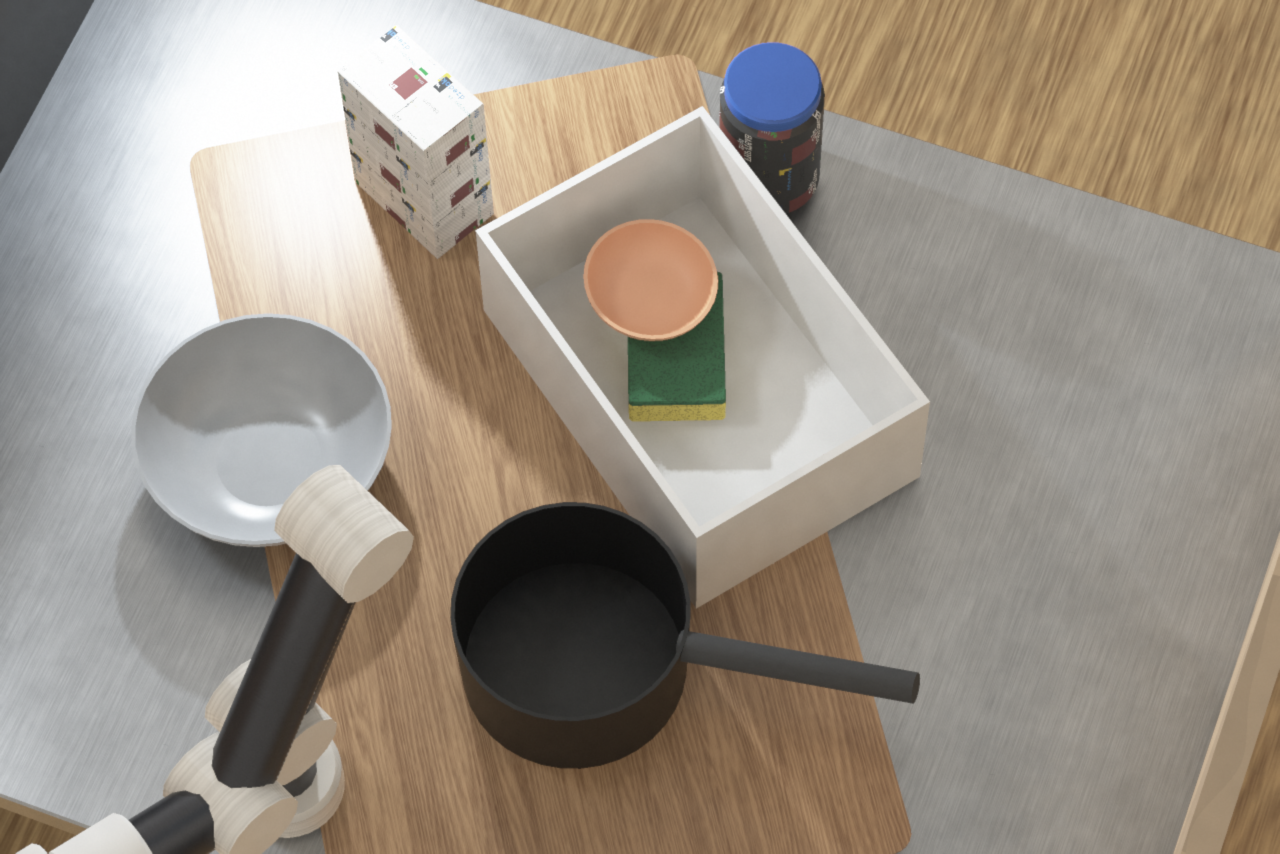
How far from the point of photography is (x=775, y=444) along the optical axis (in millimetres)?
2632

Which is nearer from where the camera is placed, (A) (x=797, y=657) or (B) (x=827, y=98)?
(A) (x=797, y=657)

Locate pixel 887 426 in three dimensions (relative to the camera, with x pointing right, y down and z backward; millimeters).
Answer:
(177, 0, -2507)

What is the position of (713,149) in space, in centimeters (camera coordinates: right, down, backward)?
(5.6, -21.0, -264.2)

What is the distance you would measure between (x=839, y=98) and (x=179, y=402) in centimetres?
116.7

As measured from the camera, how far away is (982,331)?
2681 mm

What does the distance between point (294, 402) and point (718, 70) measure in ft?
3.58

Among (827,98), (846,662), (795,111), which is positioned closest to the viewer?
(846,662)

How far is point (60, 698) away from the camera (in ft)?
8.36

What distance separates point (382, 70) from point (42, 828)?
0.97 metres

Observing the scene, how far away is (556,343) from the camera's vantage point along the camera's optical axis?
2.54 m

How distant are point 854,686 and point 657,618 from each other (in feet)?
0.66

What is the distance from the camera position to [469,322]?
2.69 metres

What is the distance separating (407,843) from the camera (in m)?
2.49

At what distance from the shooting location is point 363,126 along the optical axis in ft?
8.67

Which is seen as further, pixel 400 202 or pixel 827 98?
pixel 827 98

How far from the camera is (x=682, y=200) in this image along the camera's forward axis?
8.930ft
